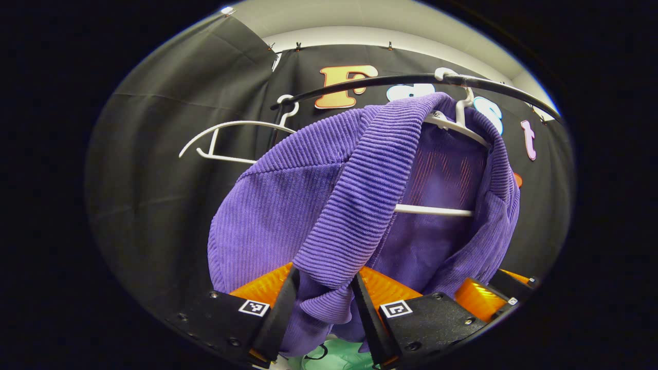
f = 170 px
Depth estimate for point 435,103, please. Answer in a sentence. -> It's 9.8 centimeters away.
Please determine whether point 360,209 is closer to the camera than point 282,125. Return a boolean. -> true
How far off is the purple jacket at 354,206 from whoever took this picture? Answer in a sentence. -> The camera is 9.2 centimeters from the purple jacket at 354,206.
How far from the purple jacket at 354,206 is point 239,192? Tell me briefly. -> Around 8.3 centimeters.
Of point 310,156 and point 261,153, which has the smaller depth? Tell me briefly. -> point 310,156
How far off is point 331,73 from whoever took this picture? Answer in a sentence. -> Its depth is about 57.3 centimeters.
